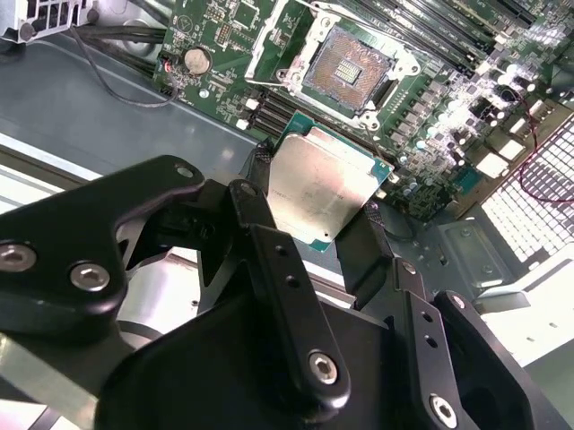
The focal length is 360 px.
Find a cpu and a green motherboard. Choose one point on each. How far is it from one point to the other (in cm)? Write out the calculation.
Cpu: at (327, 184), depth ~ 14.4 cm
Green motherboard: at (225, 37), depth ~ 28.2 cm
Difference across the image ~ 14.5 cm
Depth difference = 28.2 - 14.4 = 13.8 cm
Distance = sqrt(difference across the image**2 + depth difference**2) = sqrt(14.5**2 + 13.8**2) = 20.0 cm
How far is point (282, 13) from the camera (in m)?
0.271
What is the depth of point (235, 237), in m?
0.098
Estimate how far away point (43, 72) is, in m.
0.250
